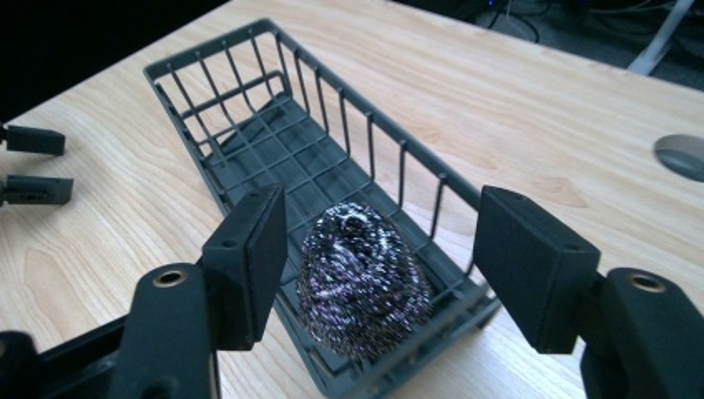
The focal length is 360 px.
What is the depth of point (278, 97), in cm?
29.6
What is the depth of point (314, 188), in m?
0.254
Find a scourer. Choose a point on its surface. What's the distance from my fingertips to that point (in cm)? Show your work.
Where the fingertips would meet: at (379, 220), depth ≈ 11.2 cm
Scourer: at (361, 275), depth ≈ 13.3 cm
Forward = object depth - fingertip depth = 13.3 - 11.2 = 2.1 cm
Right of the fingertips ≈ -0.5 cm
Down from the fingertips ≈ 2.1 cm
Straight-line distance = sqrt(forward^2 + right^2 + down^2) = sqrt(2.1^2 + (-0.5)^2 + 2.1^2) = 3.0 cm
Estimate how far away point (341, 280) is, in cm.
13.4
